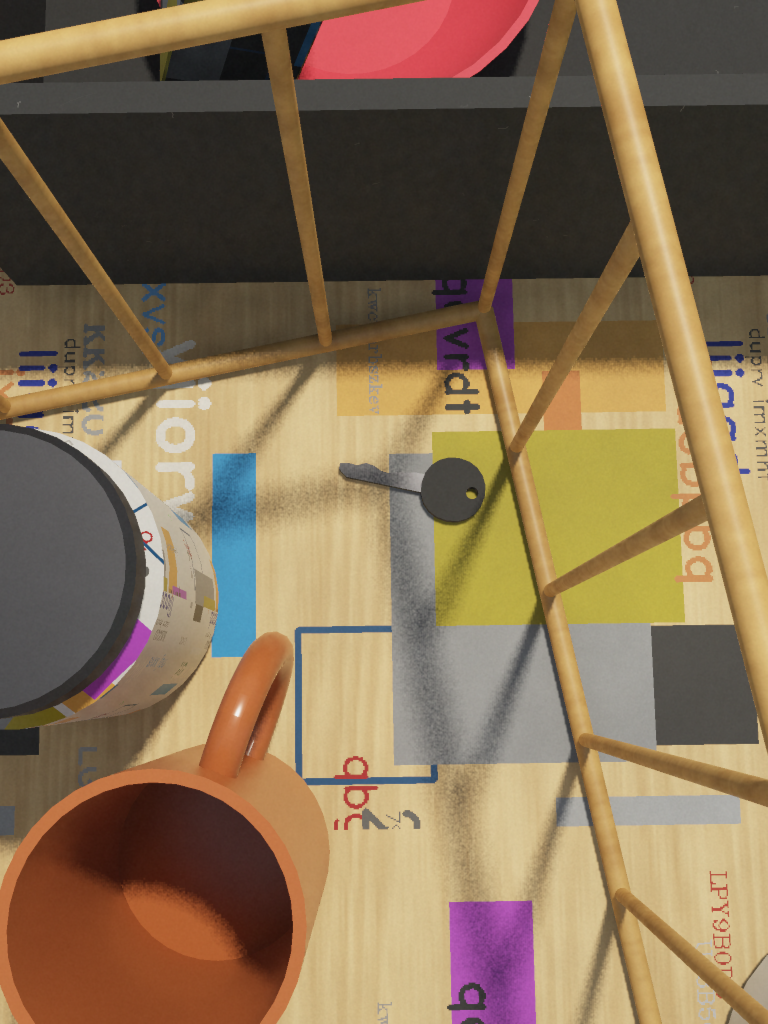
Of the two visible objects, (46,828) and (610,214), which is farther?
(610,214)

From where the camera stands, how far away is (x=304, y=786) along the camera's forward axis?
0.364 metres

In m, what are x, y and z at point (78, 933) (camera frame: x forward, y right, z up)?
(0.309, -0.081, -0.112)

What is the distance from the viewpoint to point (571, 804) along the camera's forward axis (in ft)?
1.220

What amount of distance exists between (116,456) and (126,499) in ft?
0.381

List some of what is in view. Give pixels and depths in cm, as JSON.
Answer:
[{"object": "key", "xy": [432, 485], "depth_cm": 38.3}]

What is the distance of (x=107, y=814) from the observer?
1.088ft

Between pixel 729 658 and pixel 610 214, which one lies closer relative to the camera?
pixel 610 214

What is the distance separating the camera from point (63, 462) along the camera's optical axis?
0.265m

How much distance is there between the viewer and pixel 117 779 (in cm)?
26.2

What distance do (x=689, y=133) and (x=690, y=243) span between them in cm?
7.7

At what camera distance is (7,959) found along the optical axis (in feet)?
0.842

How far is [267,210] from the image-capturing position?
33.5 cm

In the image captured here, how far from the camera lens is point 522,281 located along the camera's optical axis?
39.7 cm

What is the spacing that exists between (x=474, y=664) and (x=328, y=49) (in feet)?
0.707

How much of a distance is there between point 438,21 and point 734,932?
318 mm

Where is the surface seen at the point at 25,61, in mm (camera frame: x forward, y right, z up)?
(192, -59, 74)

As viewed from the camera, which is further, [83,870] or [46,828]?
[83,870]
